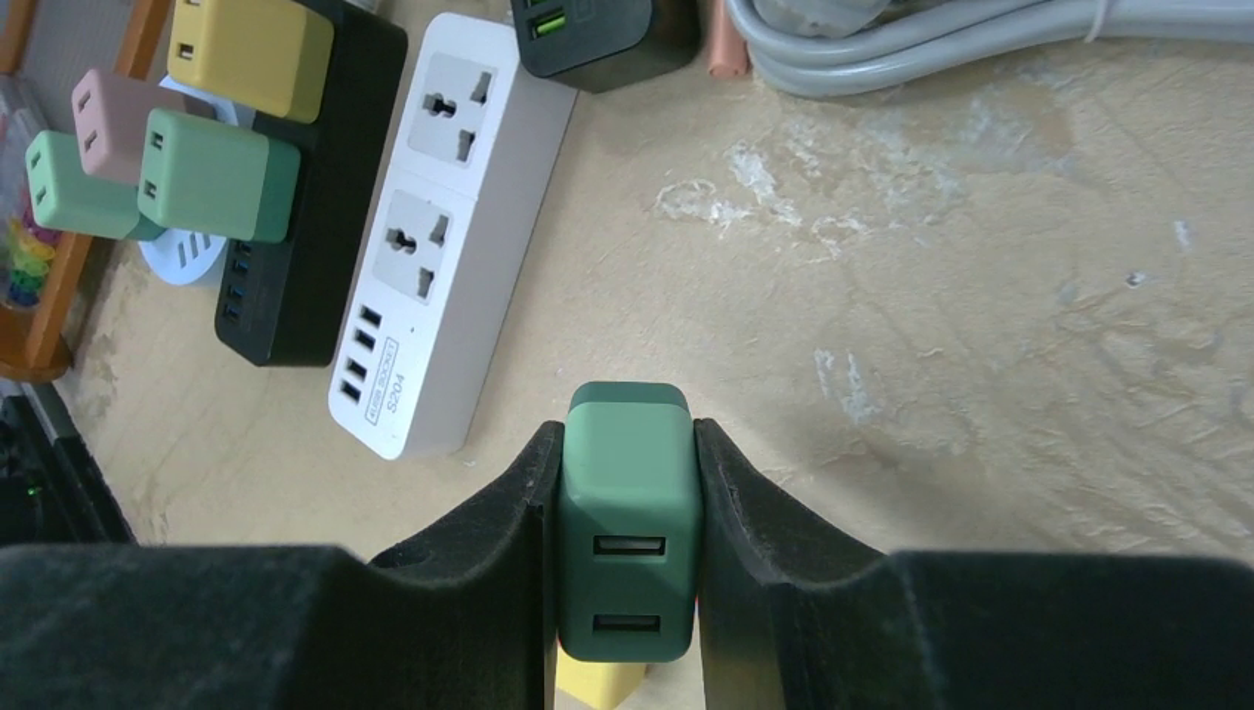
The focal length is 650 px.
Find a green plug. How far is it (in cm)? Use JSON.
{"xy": [627, 511], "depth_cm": 10.6}
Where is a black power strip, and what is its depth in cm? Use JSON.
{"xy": [303, 281], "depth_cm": 27.6}
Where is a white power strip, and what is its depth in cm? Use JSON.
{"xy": [444, 237], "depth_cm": 22.2}
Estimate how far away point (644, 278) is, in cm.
21.8
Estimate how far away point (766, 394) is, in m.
0.197
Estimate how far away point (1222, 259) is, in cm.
14.3
